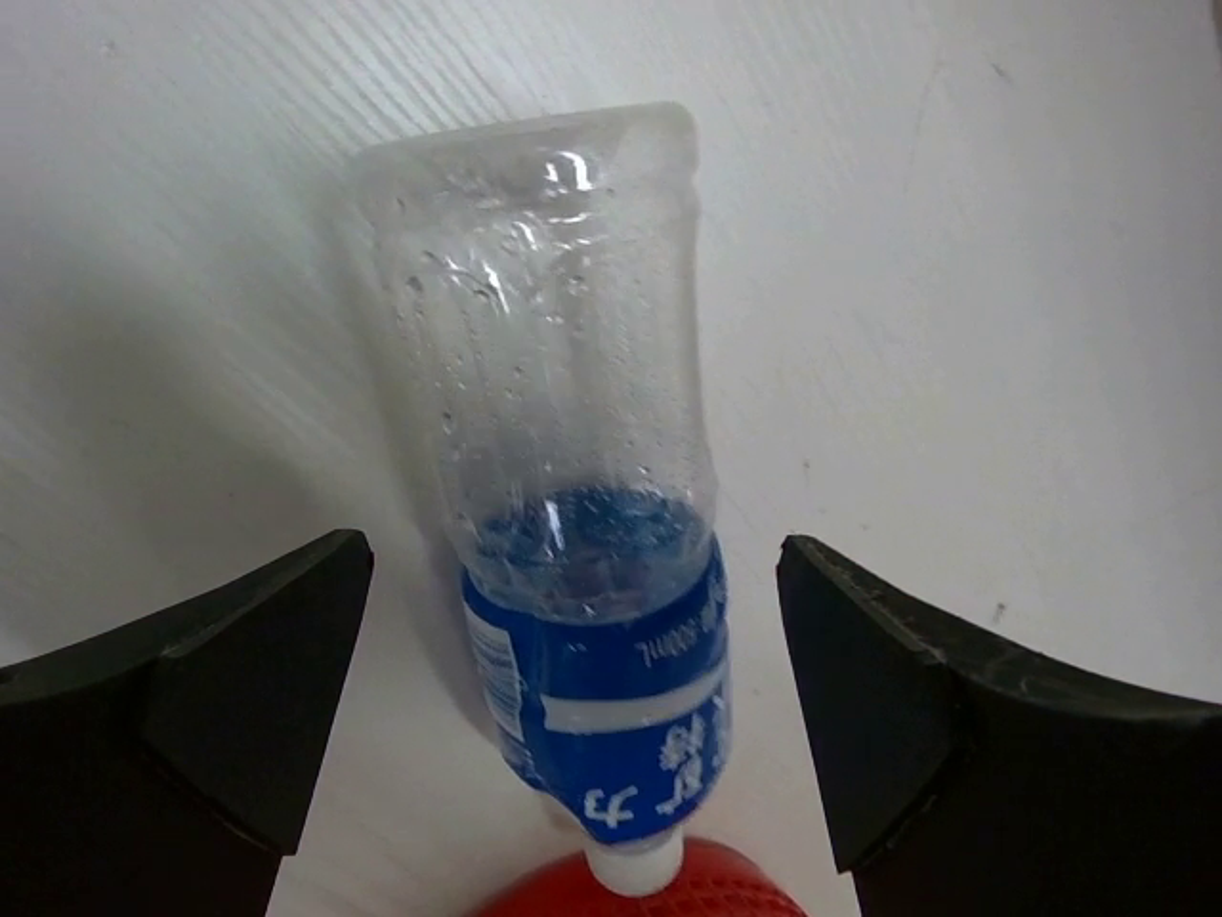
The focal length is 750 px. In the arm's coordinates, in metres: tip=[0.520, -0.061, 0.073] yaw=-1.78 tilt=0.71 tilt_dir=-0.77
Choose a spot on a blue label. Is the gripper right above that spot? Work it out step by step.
Blue label: at (613, 669)
Going straight down, the gripper lands at: (521, 501)
Error right in the image ≈ 0.009 m
Error up in the image ≈ -0.029 m
Image right, in the arm's axes = (cos(yaw), sin(yaw)) = (cos(-1.78), sin(-1.78)) = (-0.208, -0.978)
Image up, in the arm's axes = (-sin(yaw), cos(yaw)) = (0.978, -0.208)
Move = error right * image right + error up * image up = 0.009 * (-0.208, -0.978) + (-0.029) * (0.978, -0.208) = (-0.030, -0.003) m
New position = tip + move = (0.520, -0.061) + (-0.030, -0.003) = (0.490, -0.064) m
Length of the move = sqrt((-0.030)^2 + (-0.003)^2) = 0.030 m
Lined up (within 0.02 m)? 0.030 >= 0.02, so no
